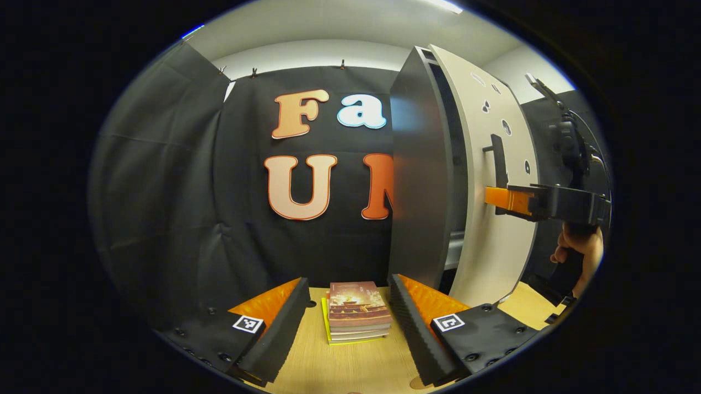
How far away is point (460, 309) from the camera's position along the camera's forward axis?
0.243 ft

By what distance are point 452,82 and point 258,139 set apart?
32.72 inches

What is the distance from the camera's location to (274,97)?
2.434 feet

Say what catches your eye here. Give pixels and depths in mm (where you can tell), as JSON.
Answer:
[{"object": "wooden table", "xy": [355, 367]}, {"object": "grey cabinet", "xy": [418, 175], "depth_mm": 453}]

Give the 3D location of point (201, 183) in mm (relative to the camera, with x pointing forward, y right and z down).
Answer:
(620, -710, -76)

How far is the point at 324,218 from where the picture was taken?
2.483 ft

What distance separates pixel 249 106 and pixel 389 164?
0.82 meters

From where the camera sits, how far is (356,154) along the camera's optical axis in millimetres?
765

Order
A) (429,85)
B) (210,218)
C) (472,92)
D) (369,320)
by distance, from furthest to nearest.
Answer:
(210,218)
(369,320)
(429,85)
(472,92)

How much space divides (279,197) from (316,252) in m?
0.33

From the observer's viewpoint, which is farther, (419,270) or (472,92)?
(419,270)

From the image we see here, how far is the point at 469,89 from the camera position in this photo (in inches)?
10.34

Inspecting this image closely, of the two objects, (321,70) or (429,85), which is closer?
(429,85)

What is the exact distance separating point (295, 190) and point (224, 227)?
430 mm

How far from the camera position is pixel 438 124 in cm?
31.9

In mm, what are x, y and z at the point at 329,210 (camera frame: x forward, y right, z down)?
(759, -90, 68)

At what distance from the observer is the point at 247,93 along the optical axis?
718mm

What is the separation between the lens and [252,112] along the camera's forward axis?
73.5 centimetres
